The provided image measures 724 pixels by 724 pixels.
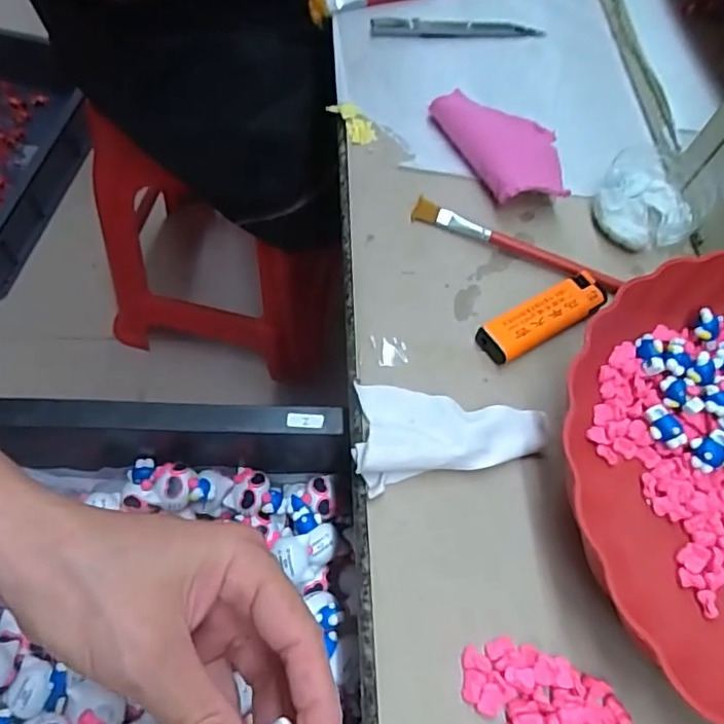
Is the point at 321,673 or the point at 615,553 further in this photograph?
the point at 615,553

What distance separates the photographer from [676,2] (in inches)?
18.73

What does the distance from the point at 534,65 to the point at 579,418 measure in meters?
0.302

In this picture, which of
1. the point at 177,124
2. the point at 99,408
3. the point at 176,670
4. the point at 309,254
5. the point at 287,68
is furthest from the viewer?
the point at 309,254

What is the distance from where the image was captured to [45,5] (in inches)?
22.69

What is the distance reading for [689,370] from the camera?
306mm

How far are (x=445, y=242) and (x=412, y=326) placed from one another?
0.066 m

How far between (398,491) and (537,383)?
9.5 cm

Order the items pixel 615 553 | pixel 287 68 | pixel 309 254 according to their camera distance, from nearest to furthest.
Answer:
pixel 615 553 → pixel 287 68 → pixel 309 254

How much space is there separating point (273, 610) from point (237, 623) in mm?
35

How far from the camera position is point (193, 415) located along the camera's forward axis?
1.035 ft

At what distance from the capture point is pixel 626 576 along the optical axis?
10.81 inches

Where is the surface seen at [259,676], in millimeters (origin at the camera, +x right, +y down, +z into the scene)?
(-39, 121, 226)

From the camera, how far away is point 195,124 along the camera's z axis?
0.630 metres

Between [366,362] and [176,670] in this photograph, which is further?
[366,362]

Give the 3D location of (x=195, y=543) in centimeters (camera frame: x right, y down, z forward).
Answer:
(-5.8, 6.3, 20.5)

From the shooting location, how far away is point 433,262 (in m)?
0.346

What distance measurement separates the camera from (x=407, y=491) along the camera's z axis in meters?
0.280

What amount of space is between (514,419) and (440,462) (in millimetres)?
48

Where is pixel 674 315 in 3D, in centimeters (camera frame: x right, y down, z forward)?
(17.1, -2.6, 32.2)

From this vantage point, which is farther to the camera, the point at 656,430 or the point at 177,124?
the point at 177,124

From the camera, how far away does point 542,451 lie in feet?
0.963

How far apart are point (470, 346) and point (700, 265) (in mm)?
126
